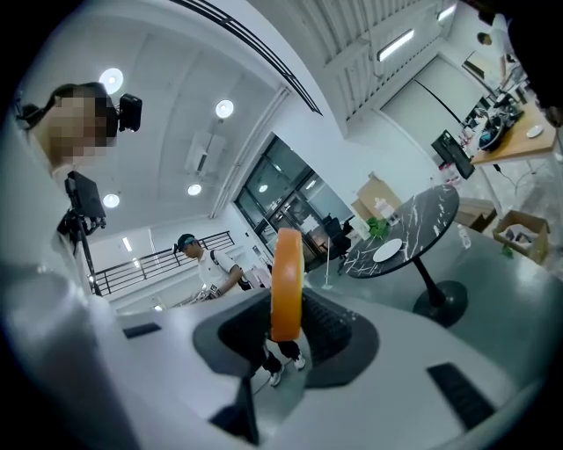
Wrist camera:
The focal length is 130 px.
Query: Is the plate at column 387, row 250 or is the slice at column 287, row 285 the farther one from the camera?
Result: the plate
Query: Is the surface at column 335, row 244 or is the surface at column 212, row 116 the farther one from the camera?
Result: the surface at column 212, row 116
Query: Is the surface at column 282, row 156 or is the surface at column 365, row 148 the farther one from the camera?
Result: the surface at column 282, row 156
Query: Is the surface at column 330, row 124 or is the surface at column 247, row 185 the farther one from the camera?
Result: the surface at column 247, row 185
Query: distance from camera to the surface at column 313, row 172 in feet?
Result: 13.1 ft
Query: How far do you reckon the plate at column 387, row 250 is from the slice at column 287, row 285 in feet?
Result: 2.1 ft
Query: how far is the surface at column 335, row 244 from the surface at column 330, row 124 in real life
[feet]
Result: 9.6 ft
